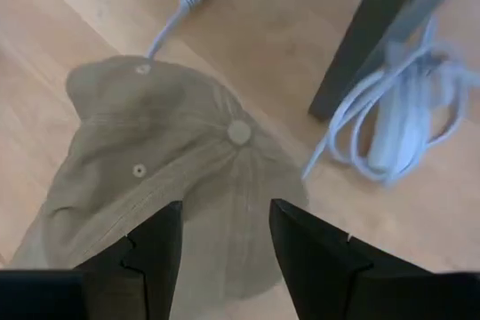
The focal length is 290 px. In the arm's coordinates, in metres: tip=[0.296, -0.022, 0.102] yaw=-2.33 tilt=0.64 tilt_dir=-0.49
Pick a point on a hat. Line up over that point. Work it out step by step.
Hat: at (170, 146)
Going straight down, the gripper lands at: (235, 219)
Error right in the image ≈ -0.037 m
Error up in the image ≈ 0.043 m
Image right, in the arm's axes = (cos(yaw), sin(yaw)) = (cos(-2.33), sin(-2.33)) = (-0.688, -0.725)
Image up, in the arm's axes = (-sin(yaw), cos(yaw)) = (0.725, -0.688)
Move = error right × image right + error up × image up = -0.037 × (-0.688, -0.725) + 0.043 × (0.725, -0.688) = (0.057, -0.003) m
Target = tip + move = (0.296, -0.022) + (0.057, -0.003) = (0.353, -0.025) m
Length of the move = √(0.057² + (-0.003)²) = 0.057 m
Lined up before moving (within 0.02 m)? 0.057 ≥ 0.02, so no
